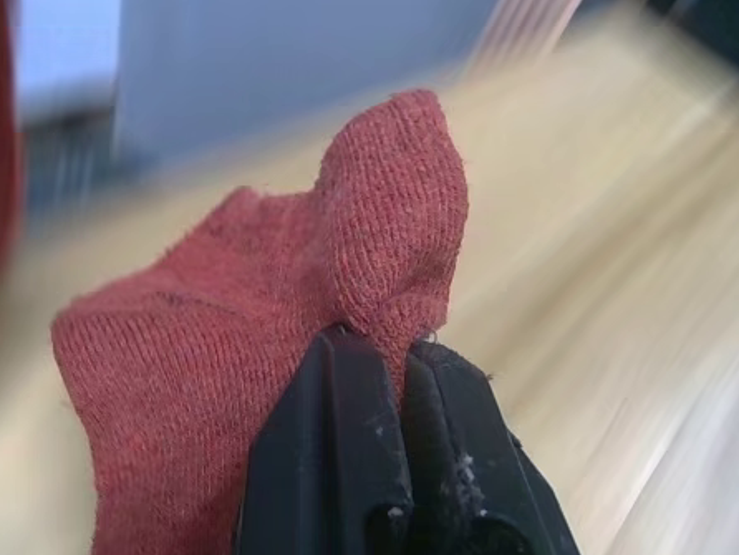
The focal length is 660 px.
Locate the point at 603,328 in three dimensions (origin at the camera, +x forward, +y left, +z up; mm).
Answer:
(246, -86, -19)

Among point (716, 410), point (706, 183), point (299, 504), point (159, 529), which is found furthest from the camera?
point (706, 183)

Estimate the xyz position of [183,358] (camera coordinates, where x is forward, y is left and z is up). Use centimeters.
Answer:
(10.7, 3.1, -1.4)

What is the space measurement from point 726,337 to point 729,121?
0.616 ft

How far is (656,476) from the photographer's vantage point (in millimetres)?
203

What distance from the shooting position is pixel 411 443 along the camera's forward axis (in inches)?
2.97

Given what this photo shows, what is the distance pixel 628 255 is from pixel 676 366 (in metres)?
0.060

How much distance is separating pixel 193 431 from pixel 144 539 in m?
0.017

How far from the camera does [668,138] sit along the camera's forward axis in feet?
1.192

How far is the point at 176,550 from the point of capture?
0.089 meters

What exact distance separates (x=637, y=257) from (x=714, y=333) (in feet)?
0.148

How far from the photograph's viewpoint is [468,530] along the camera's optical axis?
6.3cm

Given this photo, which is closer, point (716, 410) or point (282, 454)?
point (282, 454)

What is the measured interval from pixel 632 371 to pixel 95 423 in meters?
0.188

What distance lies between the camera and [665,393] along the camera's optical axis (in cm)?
22.7

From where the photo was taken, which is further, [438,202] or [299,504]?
[438,202]

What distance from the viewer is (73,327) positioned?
4.47 inches

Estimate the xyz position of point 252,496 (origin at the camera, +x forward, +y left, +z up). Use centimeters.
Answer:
(6.5, 1.2, -2.2)

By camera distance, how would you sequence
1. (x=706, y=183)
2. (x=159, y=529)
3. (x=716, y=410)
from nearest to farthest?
1. (x=159, y=529)
2. (x=716, y=410)
3. (x=706, y=183)

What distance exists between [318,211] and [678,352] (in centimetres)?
18.2

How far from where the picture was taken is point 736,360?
0.800ft

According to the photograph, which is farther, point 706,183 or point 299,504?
point 706,183

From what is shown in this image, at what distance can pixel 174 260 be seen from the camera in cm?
13.5
